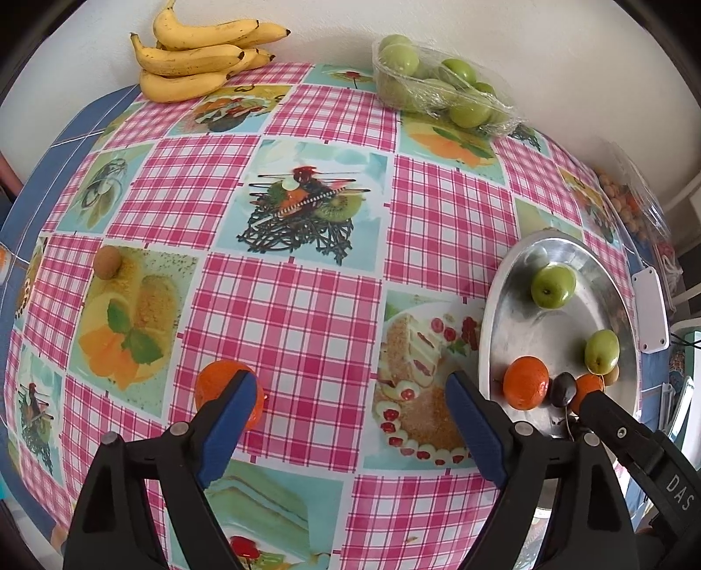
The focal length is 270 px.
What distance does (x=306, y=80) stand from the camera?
25.4 centimetres

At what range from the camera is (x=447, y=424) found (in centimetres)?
15.3

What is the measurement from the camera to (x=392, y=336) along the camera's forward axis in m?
0.167

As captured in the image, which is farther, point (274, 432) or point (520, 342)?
point (520, 342)

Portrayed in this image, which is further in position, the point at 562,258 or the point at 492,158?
the point at 492,158

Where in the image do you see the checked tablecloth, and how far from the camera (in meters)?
(281,324), 0.162 meters

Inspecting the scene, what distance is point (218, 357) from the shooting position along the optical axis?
5.94 inches

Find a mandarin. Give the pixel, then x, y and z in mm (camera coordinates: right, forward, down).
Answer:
(215, 385), at (-66, 117, 42)

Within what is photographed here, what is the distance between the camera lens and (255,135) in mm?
208

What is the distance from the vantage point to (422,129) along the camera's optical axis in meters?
0.235

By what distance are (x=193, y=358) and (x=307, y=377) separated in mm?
75

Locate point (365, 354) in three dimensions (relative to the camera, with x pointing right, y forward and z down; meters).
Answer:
(0.010, 0.162, 0.033)

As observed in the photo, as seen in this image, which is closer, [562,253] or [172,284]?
[172,284]

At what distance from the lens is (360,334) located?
0.165m

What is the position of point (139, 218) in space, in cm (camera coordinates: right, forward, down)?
(-18.1, 17.3, -7.2)

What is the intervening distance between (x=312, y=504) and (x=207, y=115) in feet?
1.207

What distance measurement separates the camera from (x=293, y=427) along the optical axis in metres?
0.144

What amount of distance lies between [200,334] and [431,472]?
0.569 ft

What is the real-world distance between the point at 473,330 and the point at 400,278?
64 mm
